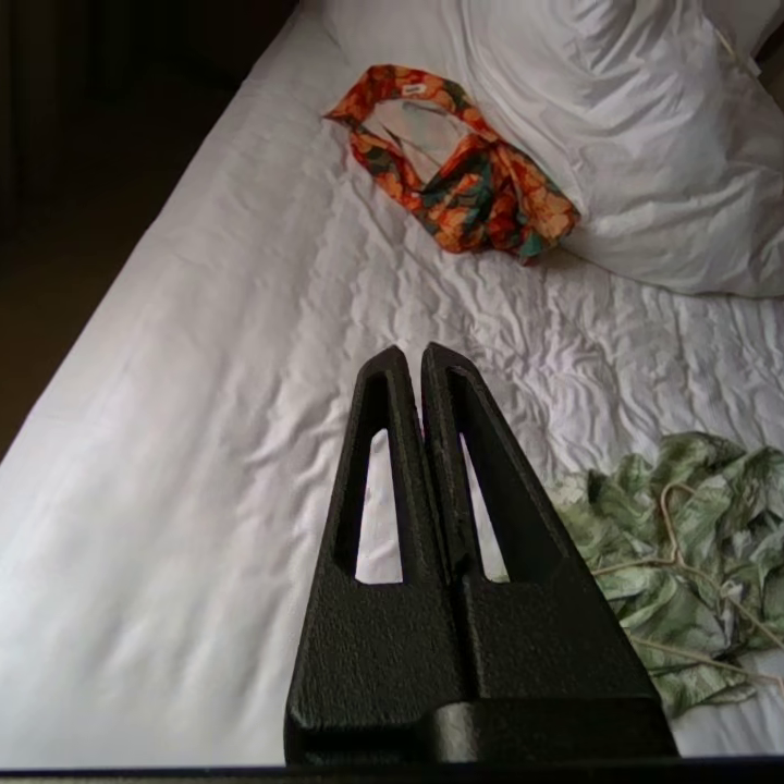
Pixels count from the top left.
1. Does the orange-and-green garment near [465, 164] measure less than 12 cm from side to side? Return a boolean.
False
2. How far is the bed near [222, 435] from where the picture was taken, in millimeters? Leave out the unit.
783
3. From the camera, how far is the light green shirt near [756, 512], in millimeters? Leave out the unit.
922
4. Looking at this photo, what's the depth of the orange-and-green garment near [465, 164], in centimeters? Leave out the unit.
110
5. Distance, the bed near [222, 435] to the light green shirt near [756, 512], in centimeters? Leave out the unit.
70
